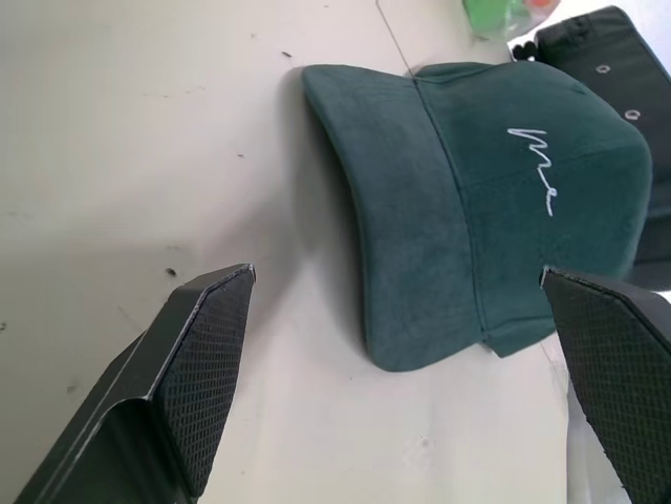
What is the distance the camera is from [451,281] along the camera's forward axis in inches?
7.00

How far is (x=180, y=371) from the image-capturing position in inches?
2.43

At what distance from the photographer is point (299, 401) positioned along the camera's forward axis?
129 mm

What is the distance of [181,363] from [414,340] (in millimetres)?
125

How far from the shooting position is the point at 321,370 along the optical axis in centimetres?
14.2

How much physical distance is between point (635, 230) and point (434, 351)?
120 mm

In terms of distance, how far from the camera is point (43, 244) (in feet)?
0.279

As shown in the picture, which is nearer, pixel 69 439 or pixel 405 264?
pixel 69 439

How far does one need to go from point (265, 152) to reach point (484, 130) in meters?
0.112

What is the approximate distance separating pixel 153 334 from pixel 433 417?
0.546 ft

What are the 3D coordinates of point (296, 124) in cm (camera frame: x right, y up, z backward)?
(-1.4, 5.1, -16.8)

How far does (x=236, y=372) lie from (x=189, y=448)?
2.4 cm

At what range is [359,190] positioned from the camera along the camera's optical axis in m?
0.150

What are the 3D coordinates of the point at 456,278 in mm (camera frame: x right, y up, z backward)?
(55, -13, -179)

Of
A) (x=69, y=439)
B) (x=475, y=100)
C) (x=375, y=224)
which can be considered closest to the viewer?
(x=69, y=439)

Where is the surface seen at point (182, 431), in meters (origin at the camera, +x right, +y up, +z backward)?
(-0.022, -0.027, -0.062)

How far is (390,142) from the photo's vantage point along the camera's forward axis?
170mm

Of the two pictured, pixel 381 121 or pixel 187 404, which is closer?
pixel 187 404

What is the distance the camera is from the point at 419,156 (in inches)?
6.98

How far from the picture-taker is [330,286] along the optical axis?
0.522 feet

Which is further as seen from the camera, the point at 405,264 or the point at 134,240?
the point at 405,264

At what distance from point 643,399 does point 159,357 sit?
77 millimetres

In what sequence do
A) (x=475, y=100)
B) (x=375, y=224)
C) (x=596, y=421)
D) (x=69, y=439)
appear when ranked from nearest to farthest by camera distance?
(x=69, y=439), (x=596, y=421), (x=375, y=224), (x=475, y=100)
